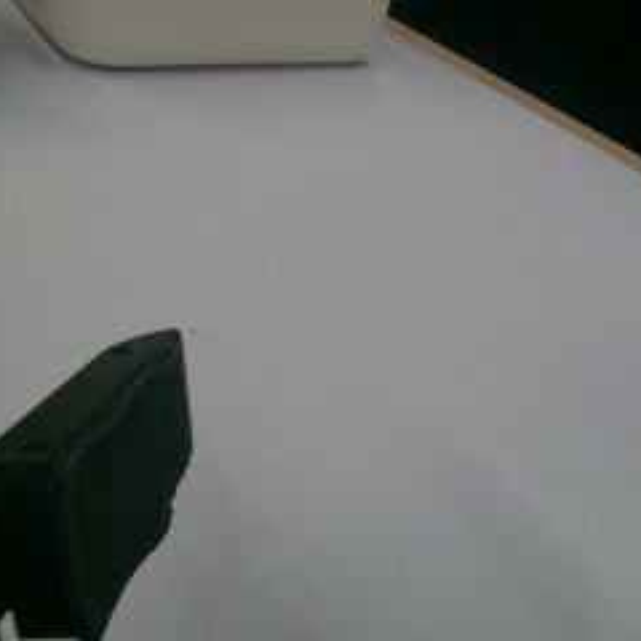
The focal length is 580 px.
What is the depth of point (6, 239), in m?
0.220
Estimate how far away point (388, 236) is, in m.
0.284
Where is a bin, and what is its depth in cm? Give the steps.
Position in the image: (215, 28)
Edges: (41, 34), (380, 34)
Size in the image = 380 - 41 = 339 px
Physical size: about 23.4 cm
Distance = focal length * physical size / size in the image = 580 * 23.4 / 339 = 40.0 cm
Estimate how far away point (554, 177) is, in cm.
38.6
